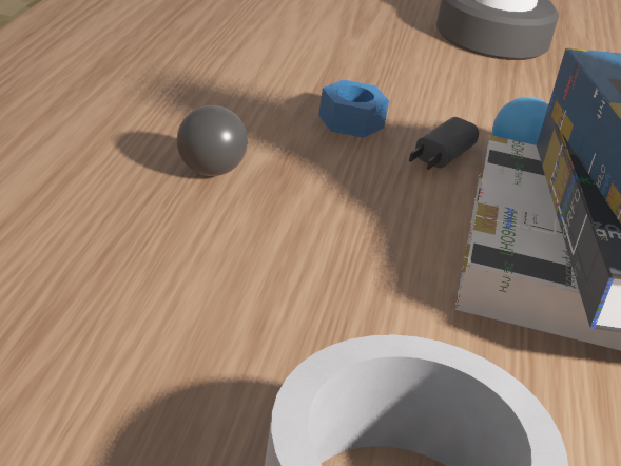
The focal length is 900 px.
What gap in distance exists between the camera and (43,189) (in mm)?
483

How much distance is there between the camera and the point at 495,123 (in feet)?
1.856

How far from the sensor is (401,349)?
33.6 centimetres

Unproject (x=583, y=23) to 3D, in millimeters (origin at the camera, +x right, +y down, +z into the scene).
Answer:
(253, -194, 825)

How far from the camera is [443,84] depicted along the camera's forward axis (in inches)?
26.24

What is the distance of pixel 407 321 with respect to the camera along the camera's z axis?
16.84 inches

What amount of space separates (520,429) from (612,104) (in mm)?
193

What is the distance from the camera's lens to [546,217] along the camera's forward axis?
47.0 cm

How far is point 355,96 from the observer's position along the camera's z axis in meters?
0.599

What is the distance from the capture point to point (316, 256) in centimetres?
46.3

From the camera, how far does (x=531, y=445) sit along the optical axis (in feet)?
0.992

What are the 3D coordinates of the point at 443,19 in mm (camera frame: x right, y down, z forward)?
(110, -176, 739)

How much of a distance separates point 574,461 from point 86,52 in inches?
17.21

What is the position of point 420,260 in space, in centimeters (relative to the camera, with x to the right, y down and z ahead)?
(5.8, 1.5, 47.1)
